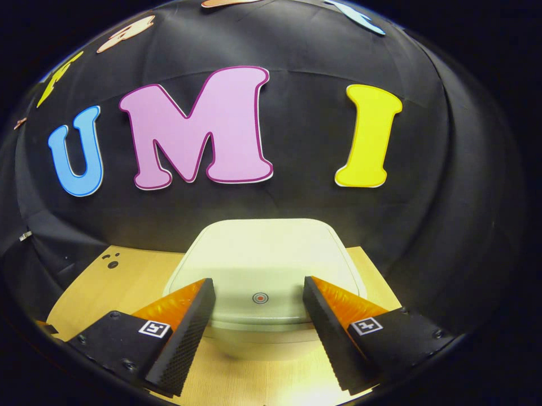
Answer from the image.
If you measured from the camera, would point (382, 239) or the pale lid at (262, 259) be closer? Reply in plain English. Between the pale lid at (262, 259) and point (382, 239), the nearer to the camera turns out to be the pale lid at (262, 259).
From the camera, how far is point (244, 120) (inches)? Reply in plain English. Point (244, 120) has a depth from the camera of 12.6 in.
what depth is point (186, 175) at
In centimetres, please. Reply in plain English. Relative to the camera, point (186, 175) sits at a depth of 37.3 cm.
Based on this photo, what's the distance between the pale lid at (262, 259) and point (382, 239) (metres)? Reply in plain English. The pale lid at (262, 259) and point (382, 239) are 0.544 m apart.
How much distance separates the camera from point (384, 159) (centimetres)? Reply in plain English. The camera is separated from point (384, 159) by 37.9 cm.
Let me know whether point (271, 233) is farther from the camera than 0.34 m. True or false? False
